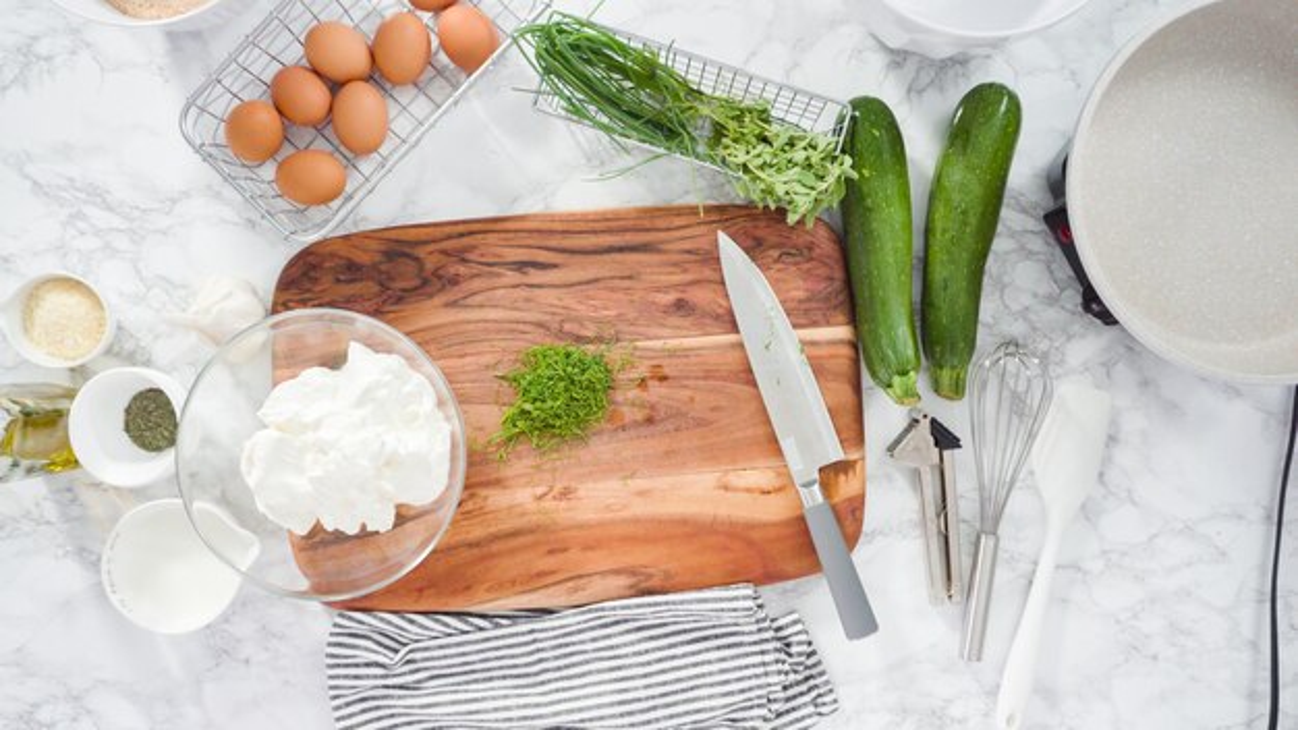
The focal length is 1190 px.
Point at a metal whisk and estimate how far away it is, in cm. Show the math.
Location: (998, 463)
Edges: (969, 658), (1014, 343)
Apparent size = √((1014 − 969)² + (658 − 343)²) = 318 px
Actual size ≈ 25.1 cm
Distance from the camera = focal length × actual size / apparent size = 1190 × 25.1 / 318 = 93.9 cm
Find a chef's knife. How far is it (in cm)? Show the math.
Location: (797, 422)
Edges: (726, 235), (863, 633)
Apparent size = √((863 − 726)² + (633 − 235)²) = 421 px
Actual size ≈ 31.3 cm
Distance from the camera = focal length × actual size / apparent size = 1190 × 31.3 / 421 = 88.5 cm
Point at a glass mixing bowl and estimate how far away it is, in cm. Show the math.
Location: (239, 422)
Edges: (245, 330), (361, 594)
Apparent size = √((361 − 245)² + (594 − 330)²) = 288 px
Actual size ≈ 21.5 cm
Distance from the camera = focal length × actual size / apparent size = 1190 × 21.5 / 288 = 88.8 cm
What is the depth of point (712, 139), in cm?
87.6
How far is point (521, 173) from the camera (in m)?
0.931
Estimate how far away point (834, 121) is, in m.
0.919
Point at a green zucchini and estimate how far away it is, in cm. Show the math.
Location: (963, 229)
Edges: (938, 390), (988, 83)
Apparent size = √((988 − 938)² + (390 − 83)²) = 311 px
Actual size ≈ 23.1 cm
Distance from the camera = focal length × actual size / apparent size = 1190 × 23.1 / 311 = 88.4 cm
